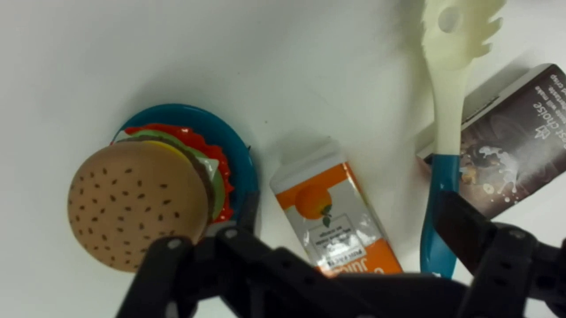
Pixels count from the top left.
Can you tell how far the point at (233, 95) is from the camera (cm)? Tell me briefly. Looks like 19.2 cm.
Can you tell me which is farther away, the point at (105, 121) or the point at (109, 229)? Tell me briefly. The point at (105, 121), I'd say.
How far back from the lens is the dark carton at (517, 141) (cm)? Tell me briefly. 15.6 cm, roughly.
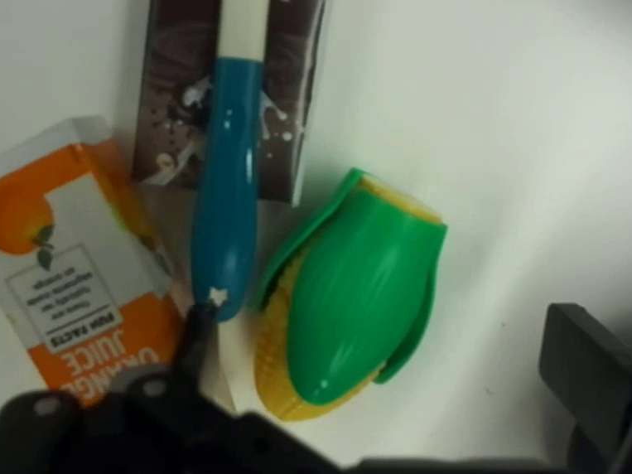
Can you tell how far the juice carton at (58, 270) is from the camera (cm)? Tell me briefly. Looks like 13.9 cm.
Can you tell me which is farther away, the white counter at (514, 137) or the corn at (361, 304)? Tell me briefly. The white counter, I'd say.
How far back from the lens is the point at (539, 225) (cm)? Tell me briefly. 20.0 cm, roughly.
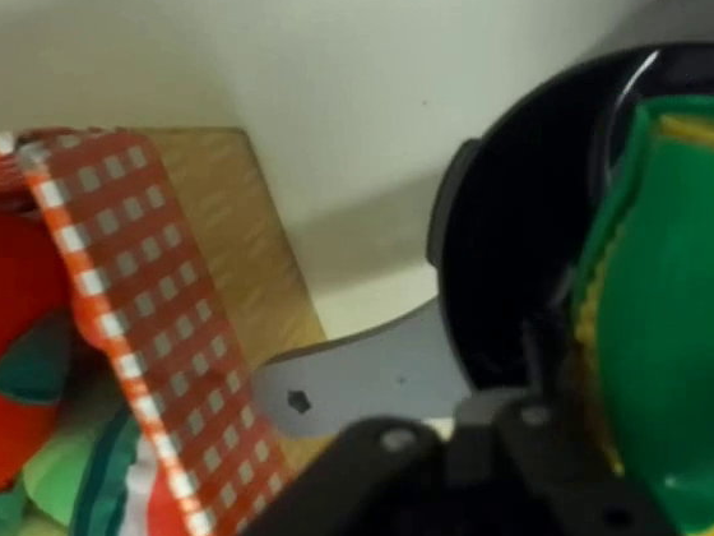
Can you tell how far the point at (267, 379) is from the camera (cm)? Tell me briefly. Looks like 25.4 cm.
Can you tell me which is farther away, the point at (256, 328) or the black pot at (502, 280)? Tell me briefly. The point at (256, 328), I'd say.
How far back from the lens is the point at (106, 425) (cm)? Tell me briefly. 26.7 cm, roughly.
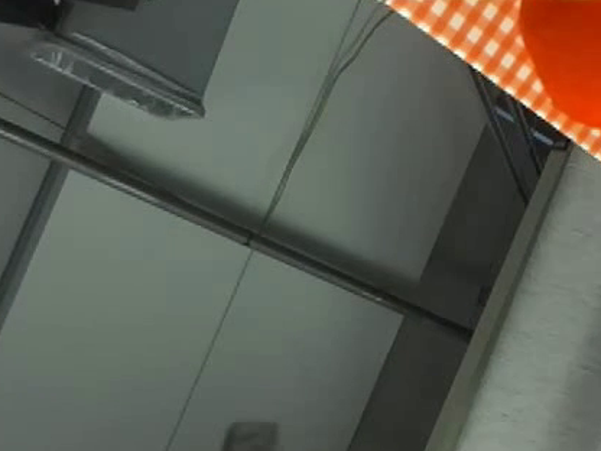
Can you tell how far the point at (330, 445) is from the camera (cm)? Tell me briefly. Looks like 311.5 cm.
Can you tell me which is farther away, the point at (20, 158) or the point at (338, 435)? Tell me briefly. The point at (338, 435), I'd say.
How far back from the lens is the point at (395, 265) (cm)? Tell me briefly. 309.8 cm, roughly.
